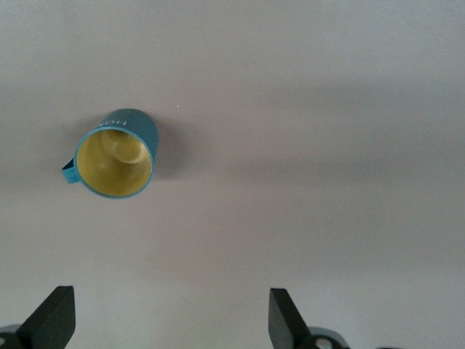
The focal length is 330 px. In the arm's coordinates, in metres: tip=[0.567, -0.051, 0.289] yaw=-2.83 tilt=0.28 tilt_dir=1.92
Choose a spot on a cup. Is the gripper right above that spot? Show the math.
Cup: at (112, 162)
Going straight down, the gripper lands at: (183, 136)
Gap right in the picture ≈ -0.095 m
Gap up in the picture ≈ -0.033 m
Picture right, in the arm's axes = (cos(yaw), sin(yaw)) = (cos(-2.83), sin(-2.83)) = (-0.952, -0.307)
Picture up, in the arm's axes = (-sin(yaw), cos(yaw)) = (0.307, -0.952)
Move = gap right * picture right + gap up * picture up = -0.095 * (-0.952, -0.307) + (-0.033) * (0.307, -0.952) = (0.080, 0.061) m
New position = tip + move = (0.567, -0.051) + (0.080, 0.061) = (0.647, 0.010) m
Length of the move = sqrt(0.080^2 + 0.061^2) = 0.101 m
Lined up (within 0.02 m)? 0.101 >= 0.02, so no
